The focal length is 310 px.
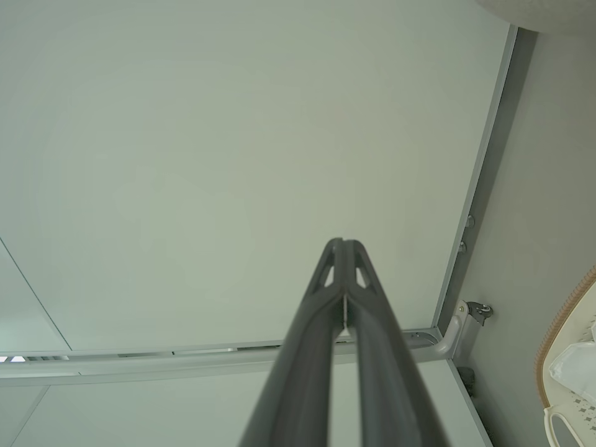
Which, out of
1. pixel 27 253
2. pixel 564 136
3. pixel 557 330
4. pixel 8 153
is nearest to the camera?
pixel 557 330

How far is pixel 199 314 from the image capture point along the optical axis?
3.113 feet

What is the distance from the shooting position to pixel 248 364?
0.928 meters

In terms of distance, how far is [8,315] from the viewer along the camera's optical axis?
0.889m

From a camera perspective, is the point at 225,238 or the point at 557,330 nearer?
the point at 557,330

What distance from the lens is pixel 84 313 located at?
95.8cm

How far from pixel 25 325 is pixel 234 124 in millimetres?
839

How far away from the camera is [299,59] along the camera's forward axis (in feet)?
1.955

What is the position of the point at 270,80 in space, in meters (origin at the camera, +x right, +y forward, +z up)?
(-0.054, 0.618, 0.288)

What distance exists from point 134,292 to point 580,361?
1.012 meters

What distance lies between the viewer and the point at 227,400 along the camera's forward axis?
2.771 feet

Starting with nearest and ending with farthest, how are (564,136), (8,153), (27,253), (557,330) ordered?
(557,330)
(564,136)
(8,153)
(27,253)

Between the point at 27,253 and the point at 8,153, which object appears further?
the point at 27,253

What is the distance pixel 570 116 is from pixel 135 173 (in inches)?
35.90

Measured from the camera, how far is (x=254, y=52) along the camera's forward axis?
59.4 centimetres

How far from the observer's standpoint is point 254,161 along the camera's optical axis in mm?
705

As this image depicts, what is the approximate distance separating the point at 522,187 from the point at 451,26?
0.392 m

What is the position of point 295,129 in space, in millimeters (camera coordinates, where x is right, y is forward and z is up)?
(-5, 665, 204)

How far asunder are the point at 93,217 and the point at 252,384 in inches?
23.62

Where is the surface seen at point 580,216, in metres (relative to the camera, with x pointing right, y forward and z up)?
(0.521, 0.496, 0.013)

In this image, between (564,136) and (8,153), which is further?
(8,153)

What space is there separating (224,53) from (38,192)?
0.540m

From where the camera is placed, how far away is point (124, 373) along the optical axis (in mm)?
921
